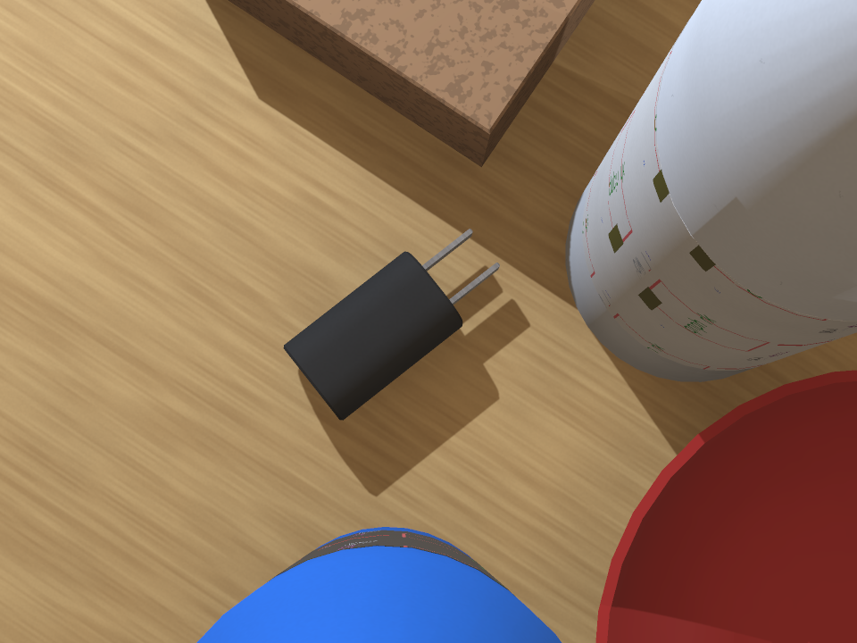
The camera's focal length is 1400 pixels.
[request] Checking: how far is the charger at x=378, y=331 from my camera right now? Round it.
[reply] 40 cm.
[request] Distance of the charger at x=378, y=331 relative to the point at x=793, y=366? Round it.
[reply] 13 cm.
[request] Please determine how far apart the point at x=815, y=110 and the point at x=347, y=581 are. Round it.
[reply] 10 cm.
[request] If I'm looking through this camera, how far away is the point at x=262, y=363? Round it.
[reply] 42 cm.
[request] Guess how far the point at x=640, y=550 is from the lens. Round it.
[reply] 38 cm.
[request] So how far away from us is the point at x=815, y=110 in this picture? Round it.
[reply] 21 cm.
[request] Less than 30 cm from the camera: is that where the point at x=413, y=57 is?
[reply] No.
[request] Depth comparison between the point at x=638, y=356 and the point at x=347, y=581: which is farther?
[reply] The point at x=638, y=356.
